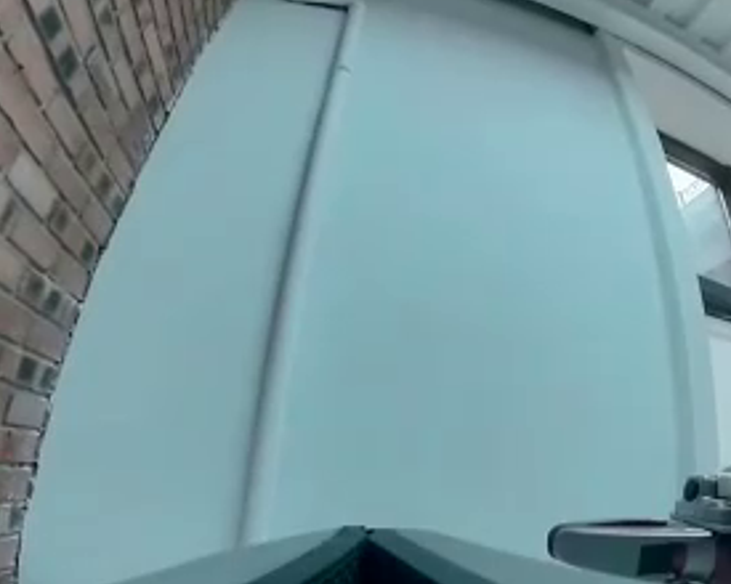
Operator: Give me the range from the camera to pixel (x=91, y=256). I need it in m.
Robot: approx. 0.670 meters
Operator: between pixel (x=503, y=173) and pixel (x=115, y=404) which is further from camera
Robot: pixel (x=503, y=173)
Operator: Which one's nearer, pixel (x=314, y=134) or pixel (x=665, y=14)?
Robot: pixel (x=314, y=134)
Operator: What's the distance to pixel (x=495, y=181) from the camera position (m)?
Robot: approx. 0.926 meters
